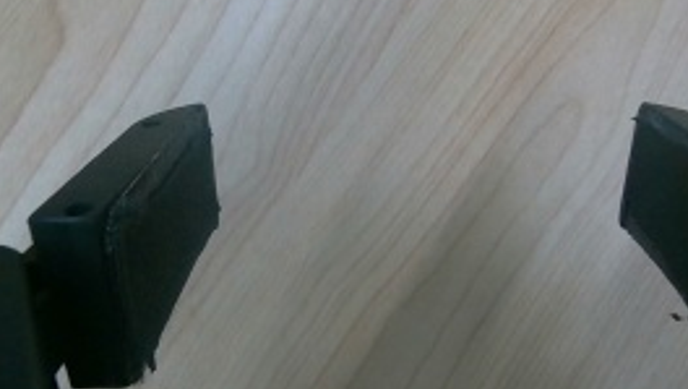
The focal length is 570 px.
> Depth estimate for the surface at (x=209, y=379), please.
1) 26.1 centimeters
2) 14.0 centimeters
2)
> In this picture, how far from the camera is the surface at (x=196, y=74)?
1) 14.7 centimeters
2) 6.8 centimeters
1)
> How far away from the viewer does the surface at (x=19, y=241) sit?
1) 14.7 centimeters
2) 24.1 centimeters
1)
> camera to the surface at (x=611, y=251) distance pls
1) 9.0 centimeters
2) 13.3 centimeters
2)
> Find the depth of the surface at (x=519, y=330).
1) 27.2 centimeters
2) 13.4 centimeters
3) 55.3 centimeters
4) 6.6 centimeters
2)
